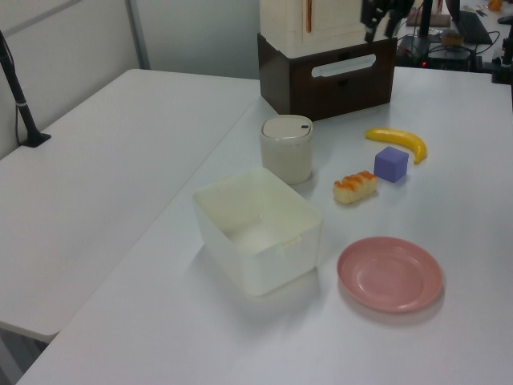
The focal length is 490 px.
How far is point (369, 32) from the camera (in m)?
1.058
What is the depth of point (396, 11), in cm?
105.2
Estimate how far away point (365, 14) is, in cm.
102.2
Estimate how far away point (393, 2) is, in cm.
102.9
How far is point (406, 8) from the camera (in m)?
1.064
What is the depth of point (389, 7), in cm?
102.3
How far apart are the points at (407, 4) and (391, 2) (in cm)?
7.1
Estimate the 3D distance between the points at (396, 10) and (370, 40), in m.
0.080
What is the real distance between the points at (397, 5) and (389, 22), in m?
0.059
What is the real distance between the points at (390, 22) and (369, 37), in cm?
6.6
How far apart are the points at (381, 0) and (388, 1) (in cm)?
1.9
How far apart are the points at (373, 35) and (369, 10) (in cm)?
7.1
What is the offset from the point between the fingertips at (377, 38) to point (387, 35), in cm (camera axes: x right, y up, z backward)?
2.4, 1.0, -0.9
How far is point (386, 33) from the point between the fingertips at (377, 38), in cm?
2.9
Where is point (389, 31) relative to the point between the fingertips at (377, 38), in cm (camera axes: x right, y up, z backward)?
2.7, 1.6, 0.0
